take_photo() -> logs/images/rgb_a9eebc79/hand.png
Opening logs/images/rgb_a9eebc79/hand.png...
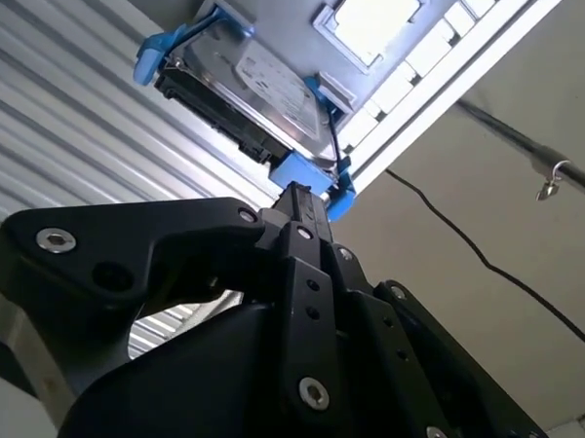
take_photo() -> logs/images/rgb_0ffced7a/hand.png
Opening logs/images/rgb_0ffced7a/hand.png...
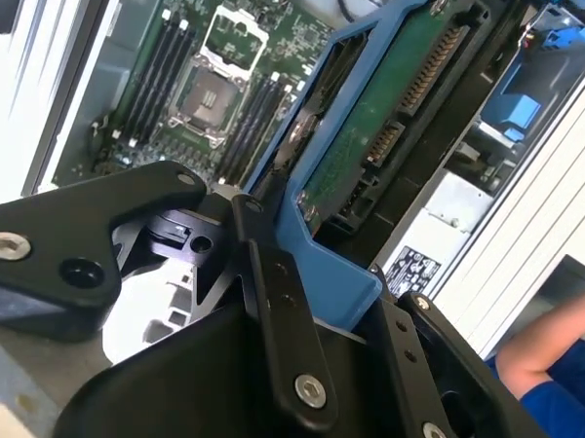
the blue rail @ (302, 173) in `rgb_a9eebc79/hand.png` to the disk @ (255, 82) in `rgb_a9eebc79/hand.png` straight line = 6.1 centimeters
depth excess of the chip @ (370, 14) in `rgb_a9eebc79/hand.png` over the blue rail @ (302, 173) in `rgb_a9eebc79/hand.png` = 8.8 centimeters
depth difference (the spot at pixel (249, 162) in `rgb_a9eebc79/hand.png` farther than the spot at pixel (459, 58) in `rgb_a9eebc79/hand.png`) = 4.8 centimeters
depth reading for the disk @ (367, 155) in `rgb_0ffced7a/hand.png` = 11.8 centimeters
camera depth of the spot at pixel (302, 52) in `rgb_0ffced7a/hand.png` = 47.4 centimeters
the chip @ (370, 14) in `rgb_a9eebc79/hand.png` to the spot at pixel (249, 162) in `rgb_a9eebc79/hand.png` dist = 15.8 centimeters
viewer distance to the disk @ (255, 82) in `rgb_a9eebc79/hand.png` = 20.9 centimeters
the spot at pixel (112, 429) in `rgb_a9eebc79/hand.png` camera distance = 5.3 centimeters
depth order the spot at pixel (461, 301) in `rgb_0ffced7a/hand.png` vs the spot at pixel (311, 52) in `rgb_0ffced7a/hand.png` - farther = the spot at pixel (461, 301) in `rgb_0ffced7a/hand.png`
